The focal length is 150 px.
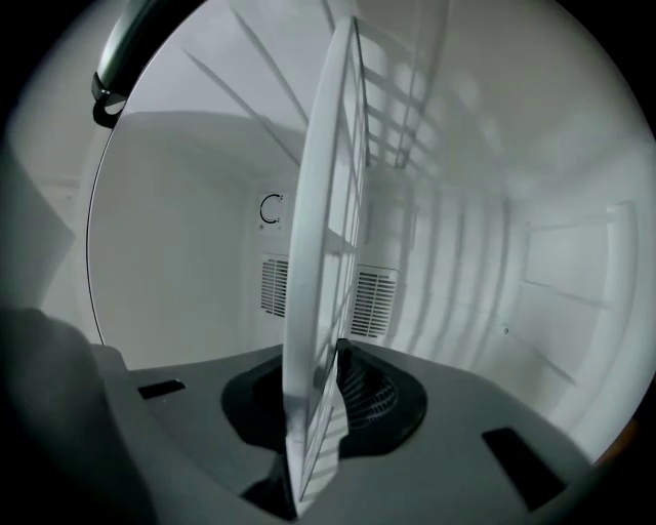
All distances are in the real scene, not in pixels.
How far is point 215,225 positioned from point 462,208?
306mm

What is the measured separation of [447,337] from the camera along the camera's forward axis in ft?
0.529

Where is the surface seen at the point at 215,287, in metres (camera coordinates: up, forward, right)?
(-0.033, 0.177, -0.150)

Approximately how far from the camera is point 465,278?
0.154 meters

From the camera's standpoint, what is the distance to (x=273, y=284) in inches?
8.46

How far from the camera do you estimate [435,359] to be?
165 mm

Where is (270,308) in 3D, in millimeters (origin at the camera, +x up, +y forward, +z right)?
(-68, 219, -89)

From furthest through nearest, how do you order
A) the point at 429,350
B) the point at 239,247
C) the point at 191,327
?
the point at 239,247, the point at 429,350, the point at 191,327

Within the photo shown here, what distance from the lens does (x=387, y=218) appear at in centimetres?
17.4

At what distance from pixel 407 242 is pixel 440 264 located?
0.159ft

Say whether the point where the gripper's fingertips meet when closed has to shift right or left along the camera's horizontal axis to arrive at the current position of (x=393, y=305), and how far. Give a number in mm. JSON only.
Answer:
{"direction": "right", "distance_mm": 84}

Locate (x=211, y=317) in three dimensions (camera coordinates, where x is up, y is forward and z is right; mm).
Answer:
(-73, 171, -156)

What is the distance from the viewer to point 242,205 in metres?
0.200

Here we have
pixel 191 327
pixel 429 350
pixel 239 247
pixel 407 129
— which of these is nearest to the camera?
pixel 407 129

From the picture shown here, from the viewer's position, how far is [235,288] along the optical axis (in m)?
0.209

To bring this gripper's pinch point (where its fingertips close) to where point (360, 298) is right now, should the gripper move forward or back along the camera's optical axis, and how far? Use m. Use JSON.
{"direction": "forward", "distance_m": 0.080}

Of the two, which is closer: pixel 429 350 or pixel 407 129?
pixel 407 129

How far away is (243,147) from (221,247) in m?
0.125

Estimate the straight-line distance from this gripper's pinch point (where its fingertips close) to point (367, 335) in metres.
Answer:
0.106

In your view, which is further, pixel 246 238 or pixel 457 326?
pixel 246 238

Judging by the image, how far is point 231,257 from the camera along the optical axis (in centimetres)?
19.7

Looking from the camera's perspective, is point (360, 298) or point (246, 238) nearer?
point (360, 298)

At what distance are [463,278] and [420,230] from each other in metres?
0.082

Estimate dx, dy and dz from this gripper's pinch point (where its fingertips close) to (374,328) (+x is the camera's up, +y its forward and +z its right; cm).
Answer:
(-3.1, 7.8, 6.4)

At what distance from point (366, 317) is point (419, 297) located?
2.75 inches

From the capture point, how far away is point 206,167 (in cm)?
13.2

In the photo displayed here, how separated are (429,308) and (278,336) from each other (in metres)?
0.216
